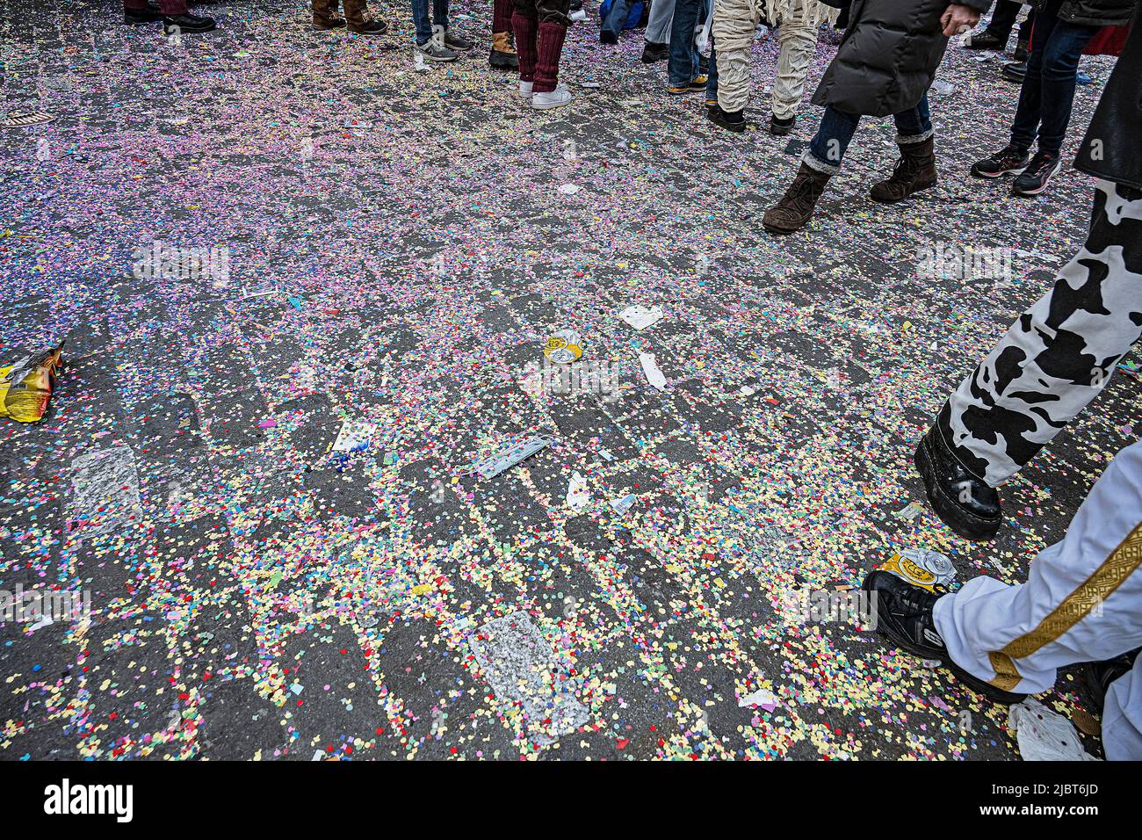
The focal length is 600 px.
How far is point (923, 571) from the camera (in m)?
1.608
